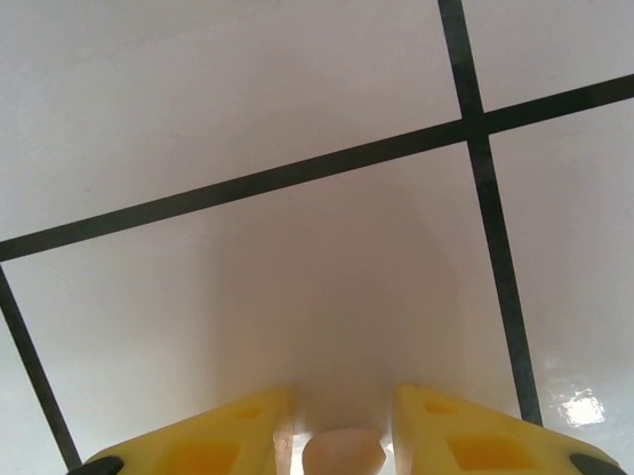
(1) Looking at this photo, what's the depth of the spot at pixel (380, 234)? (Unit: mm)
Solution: It's 86 millimeters away.
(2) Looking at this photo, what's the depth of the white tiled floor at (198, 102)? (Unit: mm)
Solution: It's 84 millimeters away.
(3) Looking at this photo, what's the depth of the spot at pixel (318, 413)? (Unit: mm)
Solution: It's 94 millimeters away.
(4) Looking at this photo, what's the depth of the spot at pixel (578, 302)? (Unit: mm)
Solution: It's 85 millimeters away.
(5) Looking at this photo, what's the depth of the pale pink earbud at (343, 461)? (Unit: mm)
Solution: It's 91 millimeters away.
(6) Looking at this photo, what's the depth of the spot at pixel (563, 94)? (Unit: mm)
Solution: It's 78 millimeters away.
